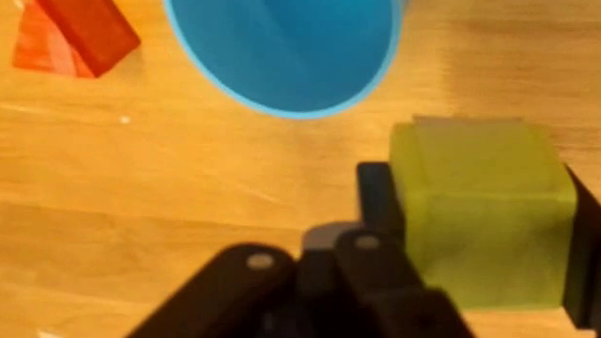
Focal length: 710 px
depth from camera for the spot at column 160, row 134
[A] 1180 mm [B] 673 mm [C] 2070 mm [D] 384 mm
[D]
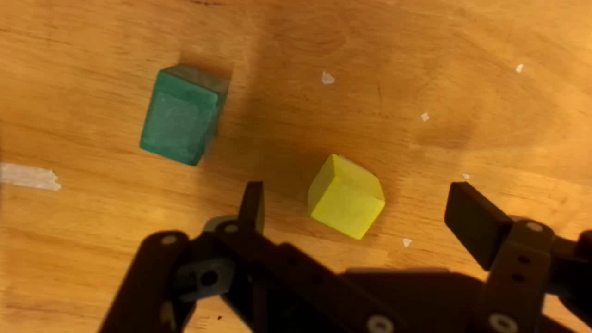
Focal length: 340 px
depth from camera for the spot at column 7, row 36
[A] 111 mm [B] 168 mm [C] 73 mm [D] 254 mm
[B]
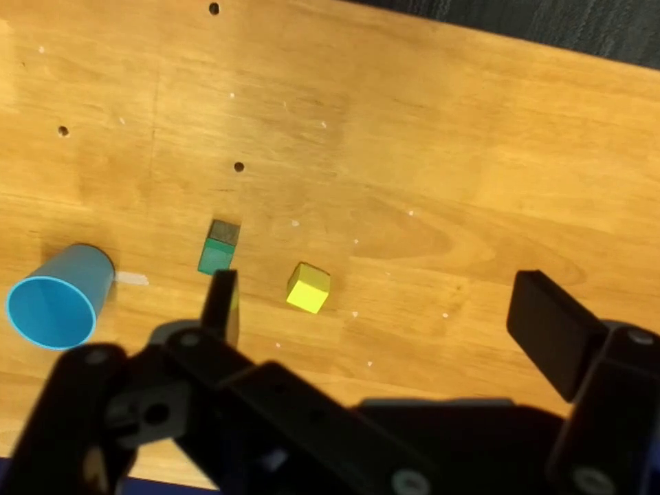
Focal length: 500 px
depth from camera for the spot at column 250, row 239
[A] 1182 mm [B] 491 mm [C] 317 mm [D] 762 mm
[B]
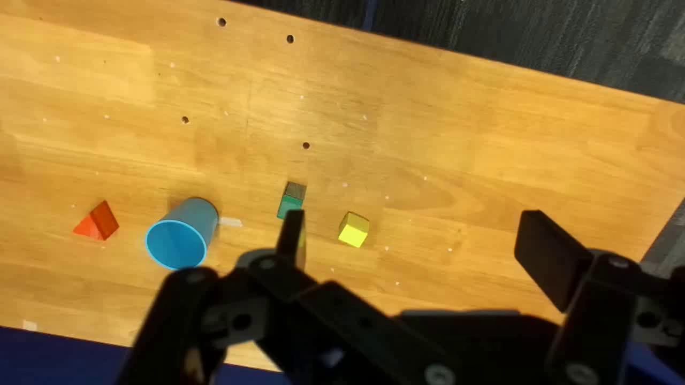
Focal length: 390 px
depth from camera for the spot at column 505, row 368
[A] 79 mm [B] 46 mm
[A]
